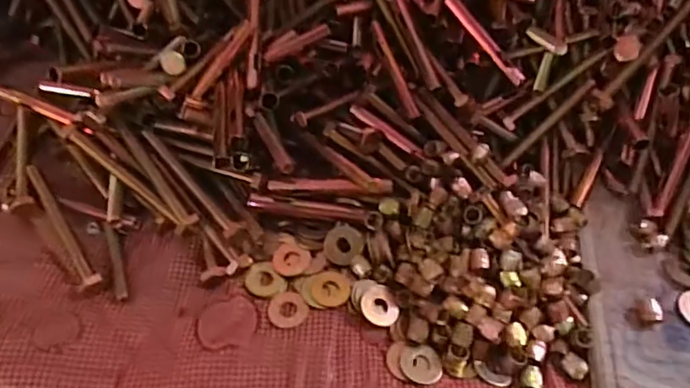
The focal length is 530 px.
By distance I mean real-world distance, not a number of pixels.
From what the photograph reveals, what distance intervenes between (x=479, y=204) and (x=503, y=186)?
0.064 ft

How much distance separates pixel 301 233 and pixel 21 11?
304 millimetres

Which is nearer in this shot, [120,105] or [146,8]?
[120,105]

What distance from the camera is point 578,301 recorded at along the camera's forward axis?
1.090 ft

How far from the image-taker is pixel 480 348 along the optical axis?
311mm

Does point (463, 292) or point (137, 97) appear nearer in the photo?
point (463, 292)

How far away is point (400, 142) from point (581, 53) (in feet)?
0.506

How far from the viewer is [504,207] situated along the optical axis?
0.341m

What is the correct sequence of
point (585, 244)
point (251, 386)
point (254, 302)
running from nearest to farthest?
point (251, 386) → point (254, 302) → point (585, 244)

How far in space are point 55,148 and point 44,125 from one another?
0.018 metres

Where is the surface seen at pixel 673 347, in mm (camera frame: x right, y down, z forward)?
(195, 91, 317)

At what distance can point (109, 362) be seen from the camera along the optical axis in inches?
11.60

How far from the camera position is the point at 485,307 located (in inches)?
12.36

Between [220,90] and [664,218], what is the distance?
32.0 centimetres

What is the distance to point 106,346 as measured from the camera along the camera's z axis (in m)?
0.300

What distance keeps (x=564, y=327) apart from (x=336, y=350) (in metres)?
0.137

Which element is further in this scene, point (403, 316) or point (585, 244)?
point (585, 244)

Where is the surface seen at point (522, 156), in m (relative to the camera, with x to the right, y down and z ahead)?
(0.132, -0.028, 0.398)

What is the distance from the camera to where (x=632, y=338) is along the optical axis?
319 mm

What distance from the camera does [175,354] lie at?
301mm

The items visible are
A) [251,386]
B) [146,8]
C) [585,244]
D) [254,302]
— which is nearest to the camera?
[251,386]

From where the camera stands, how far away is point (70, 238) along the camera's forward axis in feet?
1.124

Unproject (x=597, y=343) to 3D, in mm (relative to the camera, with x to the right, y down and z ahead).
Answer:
(150, 88, 316)
